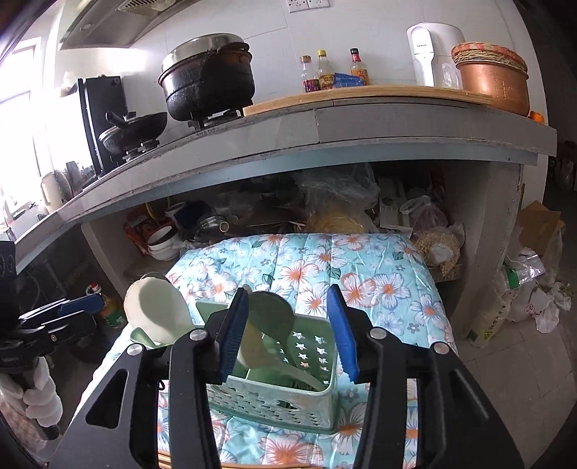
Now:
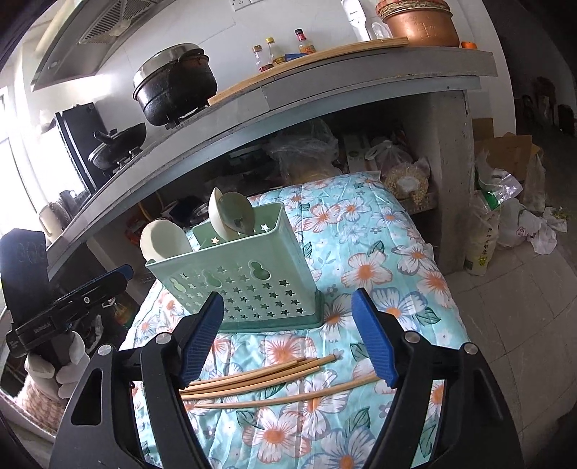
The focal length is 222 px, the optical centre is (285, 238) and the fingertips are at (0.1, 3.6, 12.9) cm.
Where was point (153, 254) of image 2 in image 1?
[140, 319]
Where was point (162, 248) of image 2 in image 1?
[153, 312]
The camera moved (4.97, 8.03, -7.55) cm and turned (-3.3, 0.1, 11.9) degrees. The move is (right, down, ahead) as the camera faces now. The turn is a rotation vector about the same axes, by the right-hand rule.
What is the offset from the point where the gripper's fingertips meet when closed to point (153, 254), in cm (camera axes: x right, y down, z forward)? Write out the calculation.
Match in image 1: (140, 319)
Lens distortion: too large to triangulate
Depth ≈ 26.4 cm
Right of the camera ≈ -18.1 cm
Down from the camera ≈ 2.2 cm
Offset = (right, down, depth) - fingertips = (-18.1, 2.2, 26.4) - (0.1, 3.6, 12.9) = (-18.2, -1.4, 13.5) cm
Between the fingers? no
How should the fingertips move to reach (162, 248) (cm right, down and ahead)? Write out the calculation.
Match in image 1: (153, 312)
Lens distortion: too large to triangulate
Depth ≈ 27.4 cm
Right of the camera ≈ -17.2 cm
Down from the camera ≈ 1.3 cm
Offset = (right, down, depth) - fingertips = (-17.2, 1.3, 27.4) - (0.1, 3.6, 12.9) = (-17.3, -2.3, 14.5) cm
Between the fingers? no
